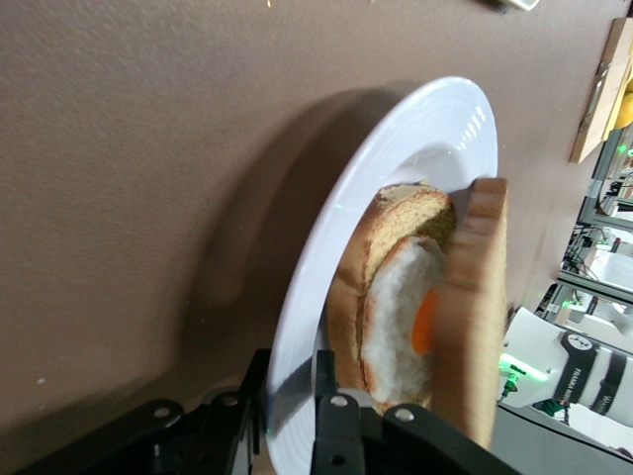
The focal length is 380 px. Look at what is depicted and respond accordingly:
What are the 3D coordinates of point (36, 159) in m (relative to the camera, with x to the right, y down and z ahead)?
(-0.066, -0.019, 0.089)

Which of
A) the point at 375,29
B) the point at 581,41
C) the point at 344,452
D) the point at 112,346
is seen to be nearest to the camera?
the point at 344,452

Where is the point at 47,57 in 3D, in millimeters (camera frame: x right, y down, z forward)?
(-61, -41, 85)

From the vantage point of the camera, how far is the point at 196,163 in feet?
0.397

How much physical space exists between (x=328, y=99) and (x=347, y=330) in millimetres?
96

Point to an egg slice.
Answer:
(401, 327)

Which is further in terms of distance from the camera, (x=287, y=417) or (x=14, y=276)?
(x=287, y=417)

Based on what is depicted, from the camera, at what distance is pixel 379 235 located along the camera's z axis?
16.5 cm

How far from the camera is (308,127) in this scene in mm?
153

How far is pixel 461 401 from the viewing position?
168 mm

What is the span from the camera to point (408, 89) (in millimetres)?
204

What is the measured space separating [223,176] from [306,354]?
0.069 metres

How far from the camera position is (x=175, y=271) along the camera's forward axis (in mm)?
127

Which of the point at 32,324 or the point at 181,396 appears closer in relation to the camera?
the point at 32,324

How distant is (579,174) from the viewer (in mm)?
910

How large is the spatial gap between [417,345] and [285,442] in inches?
2.95

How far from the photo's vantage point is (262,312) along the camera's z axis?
167mm

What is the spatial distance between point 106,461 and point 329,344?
0.098m
